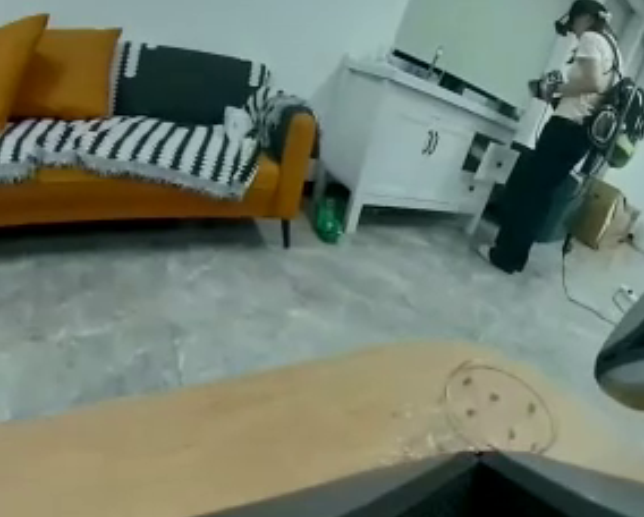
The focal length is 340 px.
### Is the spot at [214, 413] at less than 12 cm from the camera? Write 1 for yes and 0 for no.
0

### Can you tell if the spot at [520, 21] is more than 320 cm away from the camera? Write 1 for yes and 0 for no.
0

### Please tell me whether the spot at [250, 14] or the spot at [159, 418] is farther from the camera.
That would be the spot at [250, 14].

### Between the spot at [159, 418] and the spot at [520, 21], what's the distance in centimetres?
Just about 292.9 cm.

